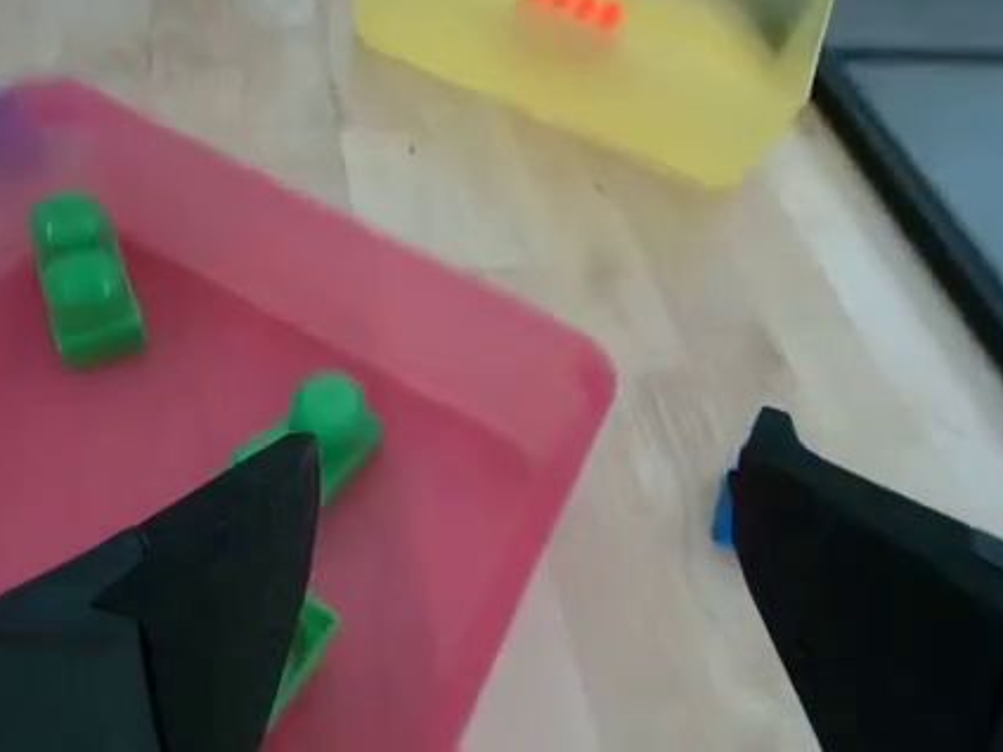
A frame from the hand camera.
Suppose the photo fades out column by column, beginning on the right. Is the green block near <86, 280> gone before the middle of the picture? no
Is the claim 'the green block near <86, 280> is not on the right side of the photo' correct? yes
